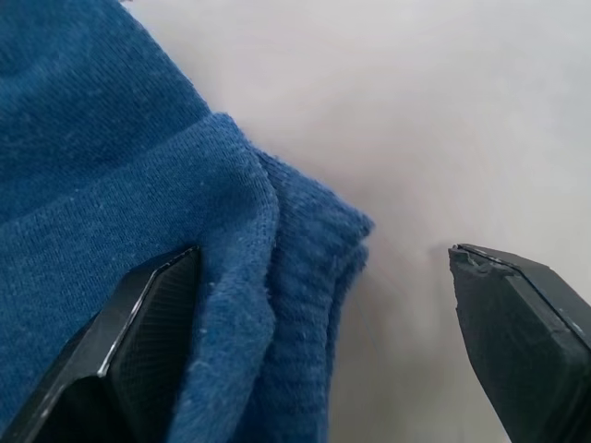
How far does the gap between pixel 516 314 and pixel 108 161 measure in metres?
0.099

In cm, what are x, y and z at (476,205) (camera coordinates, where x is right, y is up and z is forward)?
(5.8, 0.5, 11.4)

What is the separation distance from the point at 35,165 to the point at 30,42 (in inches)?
1.22

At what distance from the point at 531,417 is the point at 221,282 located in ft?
0.207

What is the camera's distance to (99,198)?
0.092 m

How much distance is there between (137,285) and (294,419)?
42 millimetres

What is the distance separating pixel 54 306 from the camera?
0.280ft

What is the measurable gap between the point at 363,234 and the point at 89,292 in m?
0.068

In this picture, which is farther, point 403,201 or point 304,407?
point 403,201

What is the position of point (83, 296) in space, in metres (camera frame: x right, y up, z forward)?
(-0.049, -0.018, 0.087)

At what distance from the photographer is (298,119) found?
0.118m

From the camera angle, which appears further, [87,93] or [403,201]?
[403,201]

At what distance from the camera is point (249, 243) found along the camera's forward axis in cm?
8.3

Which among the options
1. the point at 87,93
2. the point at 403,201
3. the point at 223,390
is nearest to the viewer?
the point at 223,390

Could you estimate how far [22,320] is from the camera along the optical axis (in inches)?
3.30

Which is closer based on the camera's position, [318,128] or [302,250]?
[302,250]

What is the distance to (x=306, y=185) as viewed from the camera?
3.57 inches

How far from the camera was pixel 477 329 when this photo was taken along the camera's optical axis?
0.263 feet

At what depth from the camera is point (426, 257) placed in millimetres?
107

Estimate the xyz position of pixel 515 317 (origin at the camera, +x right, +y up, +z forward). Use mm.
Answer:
(43, -18, 68)

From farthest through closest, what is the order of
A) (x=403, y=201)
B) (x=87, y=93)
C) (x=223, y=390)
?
1. (x=403, y=201)
2. (x=87, y=93)
3. (x=223, y=390)

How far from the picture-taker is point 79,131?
9.0 centimetres
